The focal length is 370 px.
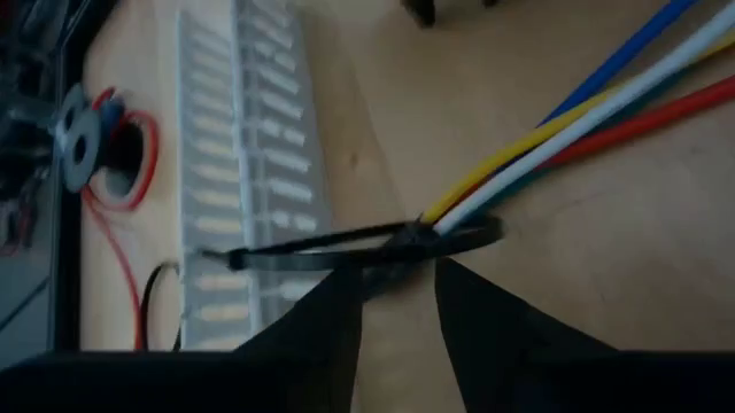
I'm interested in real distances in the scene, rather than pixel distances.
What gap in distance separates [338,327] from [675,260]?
0.308 ft

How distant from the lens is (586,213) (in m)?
0.113

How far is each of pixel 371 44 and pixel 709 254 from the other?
5.83 inches

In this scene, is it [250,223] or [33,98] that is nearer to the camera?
[250,223]

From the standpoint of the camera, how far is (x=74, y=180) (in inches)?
11.71

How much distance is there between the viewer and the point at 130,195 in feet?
1.013

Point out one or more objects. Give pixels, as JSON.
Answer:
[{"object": "black zip tie", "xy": [333, 247]}]

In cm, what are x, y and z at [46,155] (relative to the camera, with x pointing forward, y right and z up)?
(41.1, -36.1, 6.1)

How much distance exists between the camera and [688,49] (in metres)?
0.097

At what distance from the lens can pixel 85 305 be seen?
0.332m

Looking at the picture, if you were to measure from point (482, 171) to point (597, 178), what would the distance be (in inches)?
1.33

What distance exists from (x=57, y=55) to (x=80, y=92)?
0.597 ft

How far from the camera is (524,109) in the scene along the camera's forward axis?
128mm

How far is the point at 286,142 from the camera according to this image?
0.166 meters

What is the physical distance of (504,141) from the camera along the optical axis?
13.1 centimetres

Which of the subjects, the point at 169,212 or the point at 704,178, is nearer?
the point at 704,178

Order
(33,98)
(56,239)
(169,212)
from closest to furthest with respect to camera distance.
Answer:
1. (169,212)
2. (56,239)
3. (33,98)

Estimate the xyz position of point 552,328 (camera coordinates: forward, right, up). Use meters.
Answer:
(0.065, 0.032, -0.021)
